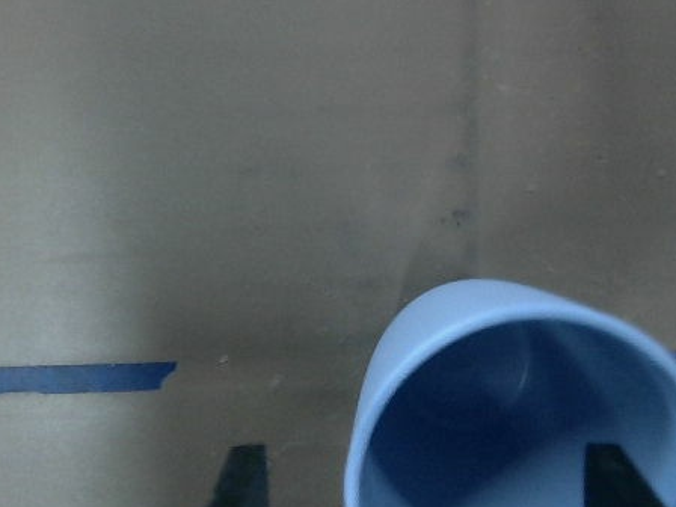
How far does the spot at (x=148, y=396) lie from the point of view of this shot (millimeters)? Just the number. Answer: 252
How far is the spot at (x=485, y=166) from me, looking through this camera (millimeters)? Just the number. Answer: 239
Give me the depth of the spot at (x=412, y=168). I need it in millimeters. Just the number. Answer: 239
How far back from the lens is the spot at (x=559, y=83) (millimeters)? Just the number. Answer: 234
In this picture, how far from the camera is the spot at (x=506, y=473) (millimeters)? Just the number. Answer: 223
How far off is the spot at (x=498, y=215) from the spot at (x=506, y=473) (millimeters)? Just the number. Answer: 85
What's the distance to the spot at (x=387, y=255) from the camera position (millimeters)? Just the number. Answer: 244
